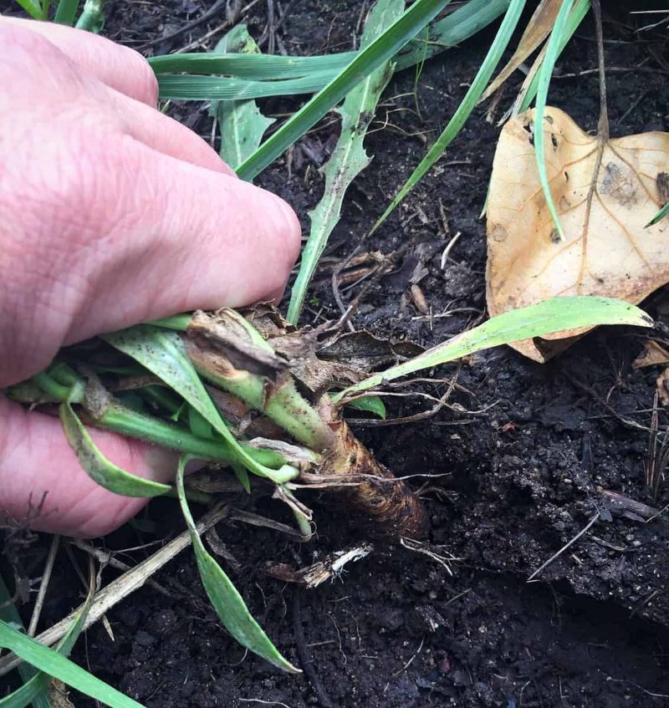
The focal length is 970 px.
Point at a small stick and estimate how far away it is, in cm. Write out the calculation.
Pixel: (43, 585)
Edges: (30, 636), (57, 535)
Span in the image = √((57 − 30)² + (636 − 535)²) = 105 px
Actual span ≈ 2.2 cm
Depth = focal length × actual span ÷ span in the image = 970 × 2.2 ÷ 105 = 20.3 cm
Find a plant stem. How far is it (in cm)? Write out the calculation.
Pixel: (176, 437)
Edges: (88, 419), (282, 466)
Span in the image = √((282 − 88)² + (466 − 419)²) = 200 px
Actual span ≈ 3.8 cm
Depth = focal length × actual span ÷ span in the image = 970 × 3.8 ÷ 200 = 18.4 cm
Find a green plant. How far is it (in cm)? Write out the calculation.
Pixel: (273, 398)
Edges: (7, 393), (645, 323)
Span in the image = √((645 − 7)² + (393 − 323)²) = 642 px
Actual span ≈ 12.1 cm
Depth = focal length × actual span ÷ span in the image = 970 × 12.1 ÷ 642 = 18.3 cm
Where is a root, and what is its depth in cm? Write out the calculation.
Pixel: (370, 483)
Edges: (320, 404), (414, 537)
Span in the image = √((414 − 320)² + (537 − 404)²) = 163 px
Actual span ≈ 3.4 cm
Depth = focal length × actual span ÷ span in the image = 970 × 3.4 ÷ 163 = 20.2 cm
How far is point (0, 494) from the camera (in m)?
0.180
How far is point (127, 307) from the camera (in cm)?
17.0
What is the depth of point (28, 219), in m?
0.152
